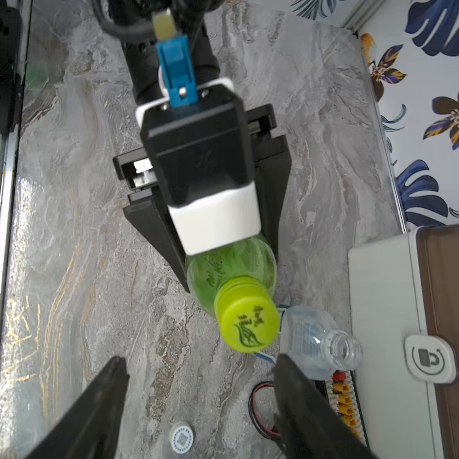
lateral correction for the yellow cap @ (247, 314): right
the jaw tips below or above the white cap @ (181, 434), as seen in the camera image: above
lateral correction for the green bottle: right
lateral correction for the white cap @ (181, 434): left
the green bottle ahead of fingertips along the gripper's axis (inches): 1.7
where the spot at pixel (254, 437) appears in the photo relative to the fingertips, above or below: below
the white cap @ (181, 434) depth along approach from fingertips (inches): 4.9
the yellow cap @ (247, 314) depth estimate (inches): 5.0
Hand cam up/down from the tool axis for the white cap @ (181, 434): down
